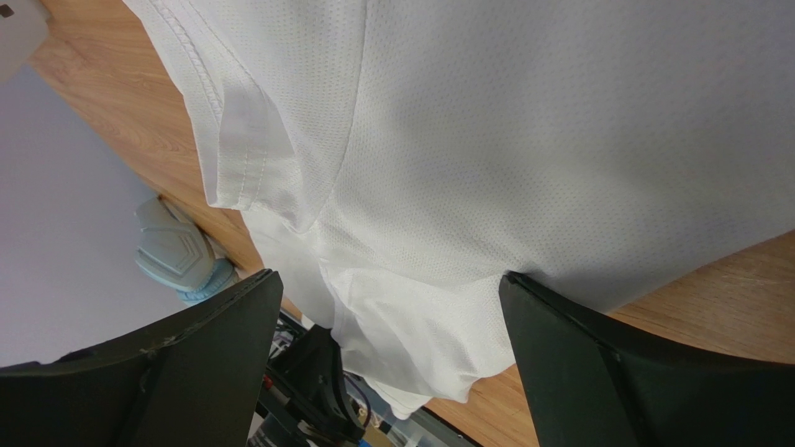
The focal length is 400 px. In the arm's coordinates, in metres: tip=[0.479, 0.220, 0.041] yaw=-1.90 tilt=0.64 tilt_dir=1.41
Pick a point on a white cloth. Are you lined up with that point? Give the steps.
White cloth: at (560, 139)
Going straight down, the gripper lands at: (428, 222)
Error right in the image ≈ 0.034 m
Error up in the image ≈ 0.068 m
Image right, in the arm's axes = (cos(yaw), sin(yaw)) = (cos(-1.90), sin(-1.90)) = (-0.323, -0.946)
Image up, in the arm's axes = (-sin(yaw), cos(yaw)) = (0.946, -0.323)
Move = error right × image right + error up × image up = 0.034 × (-0.323, -0.946) + 0.068 × (0.946, -0.323) = (0.053, -0.054) m
New position = tip + move = (0.479, 0.220) + (0.053, -0.054) = (0.532, 0.166) m
Length of the move = √(0.053² + (-0.054)²) = 0.076 m
Lined up (within 0.02 m)? 0.076 ≥ 0.02, so no
